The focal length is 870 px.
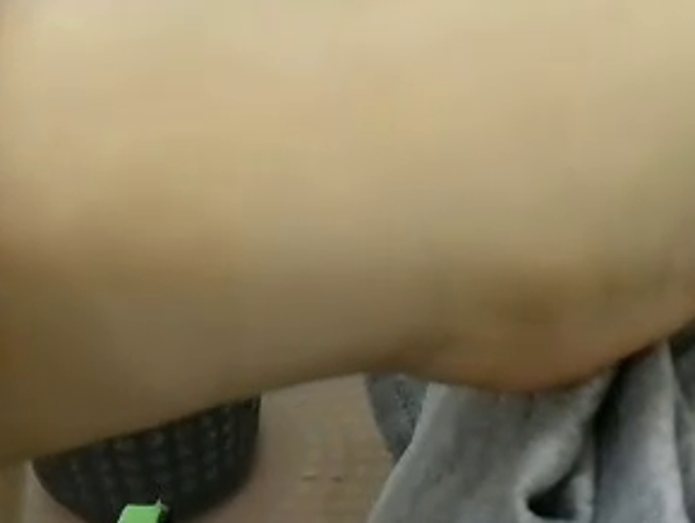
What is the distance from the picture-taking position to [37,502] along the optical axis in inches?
26.13

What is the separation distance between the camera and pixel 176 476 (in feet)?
2.07

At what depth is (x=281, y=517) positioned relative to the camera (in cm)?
66.1

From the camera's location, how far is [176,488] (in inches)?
25.03

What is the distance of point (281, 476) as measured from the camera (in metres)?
0.70
